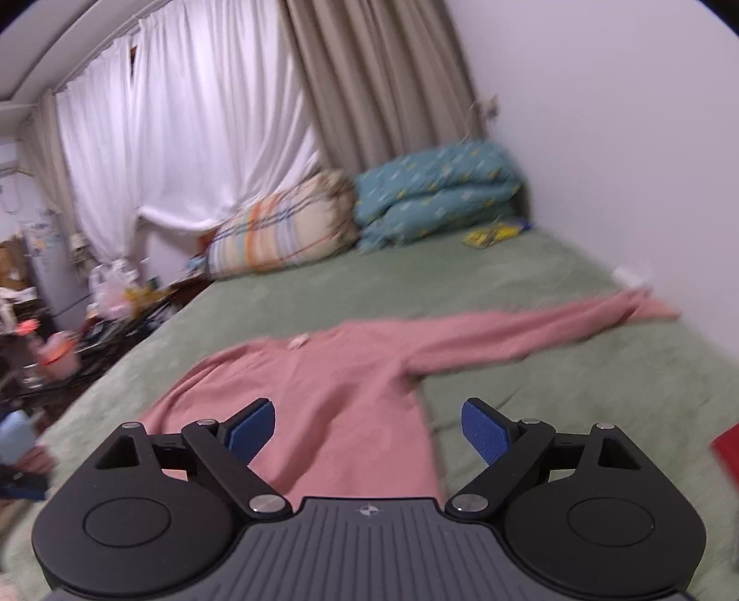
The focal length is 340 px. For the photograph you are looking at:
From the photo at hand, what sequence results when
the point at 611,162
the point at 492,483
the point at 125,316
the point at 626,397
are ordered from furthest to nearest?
the point at 125,316 > the point at 611,162 > the point at 626,397 > the point at 492,483

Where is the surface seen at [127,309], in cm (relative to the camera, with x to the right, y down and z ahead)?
(-106.9, -5.9, 124.6)

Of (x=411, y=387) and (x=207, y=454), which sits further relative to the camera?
(x=411, y=387)

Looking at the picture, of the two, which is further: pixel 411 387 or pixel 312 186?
pixel 312 186

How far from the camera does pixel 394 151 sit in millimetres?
1627

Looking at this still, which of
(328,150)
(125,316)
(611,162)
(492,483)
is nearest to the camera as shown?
(492,483)

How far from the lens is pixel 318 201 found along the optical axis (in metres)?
1.354

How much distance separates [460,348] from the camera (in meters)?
0.514

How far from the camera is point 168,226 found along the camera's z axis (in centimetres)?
194.1

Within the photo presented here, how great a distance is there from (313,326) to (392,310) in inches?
7.02

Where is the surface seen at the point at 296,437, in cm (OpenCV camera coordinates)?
(-9.1, 14.2, 40.6)

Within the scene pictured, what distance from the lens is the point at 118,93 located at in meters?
1.543

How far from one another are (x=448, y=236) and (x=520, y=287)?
24.44 inches

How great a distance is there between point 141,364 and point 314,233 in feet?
2.688

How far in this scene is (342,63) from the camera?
1.392 meters

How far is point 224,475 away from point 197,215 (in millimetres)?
2234

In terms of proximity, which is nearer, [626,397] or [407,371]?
[626,397]

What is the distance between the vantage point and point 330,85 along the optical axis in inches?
57.46

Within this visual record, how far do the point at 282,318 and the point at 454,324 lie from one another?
1.477 ft

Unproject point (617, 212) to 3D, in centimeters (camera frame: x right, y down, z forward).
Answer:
(56.0, -24.7, 60.2)

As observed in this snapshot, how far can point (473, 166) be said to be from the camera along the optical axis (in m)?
1.212

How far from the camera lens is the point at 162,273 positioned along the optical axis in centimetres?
220.1

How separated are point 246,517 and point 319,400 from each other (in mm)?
417
